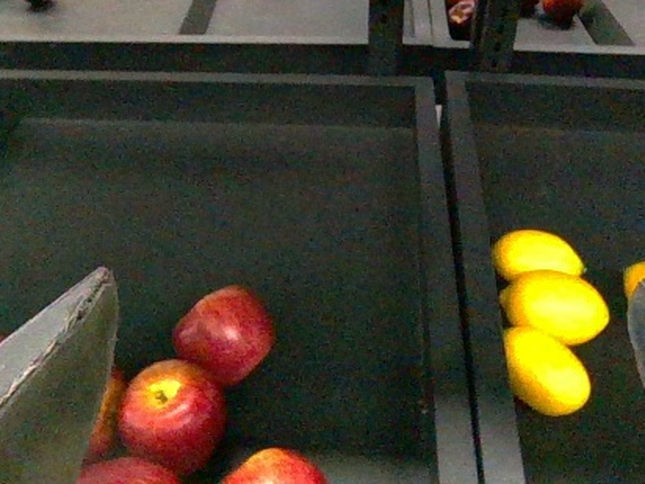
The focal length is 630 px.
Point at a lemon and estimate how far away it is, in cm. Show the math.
Location: (548, 376)
Edge pixels: (542, 332), (554, 415)
Size in the image = sqrt((554 - 542)^2 + (415 - 332)^2) = 84 px
True size ≈ 6.7 cm
Distance from the camera = focal length * true size / size in the image = 630 * 6.7 / 84 = 50.2 cm
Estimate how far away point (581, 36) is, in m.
1.105
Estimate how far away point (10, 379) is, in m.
0.073
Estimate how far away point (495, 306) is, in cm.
53.1
